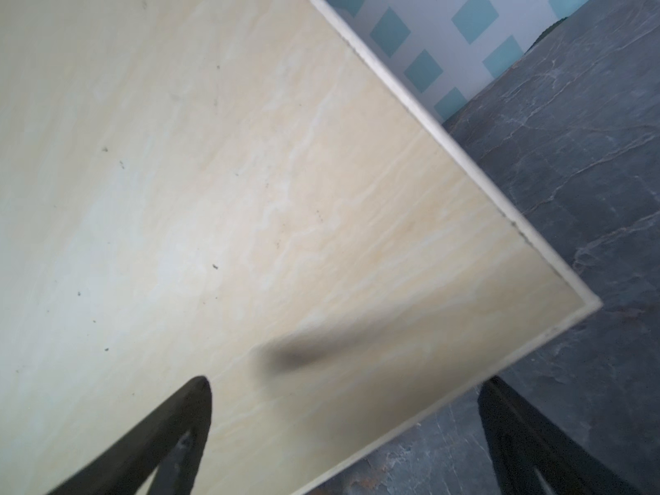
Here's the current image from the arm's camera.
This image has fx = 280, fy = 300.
Find the distance between the spot at (630, 468) and the camera. Roughly is fine. Say it as you would aloud. nine centimetres
Is the spot at (254, 266) out past 20 centimetres from the camera? Reply YES or NO. NO
Order the spot at (420, 140) and the spot at (309, 324) by distance to the camera: which is closest? the spot at (420, 140)
Estimate how far from the lens the spot at (300, 167) is. Roughly is fine. Say it as you would aloud. nine centimetres
Give the depth of the spot at (298, 86) relative to the camera. Roughly is fine. Say it as you would aloud. eight centimetres
What's the distance to the spot at (534, 190) from the camera position? Roughly is fine. Say it as you would aloud. seventeen centimetres
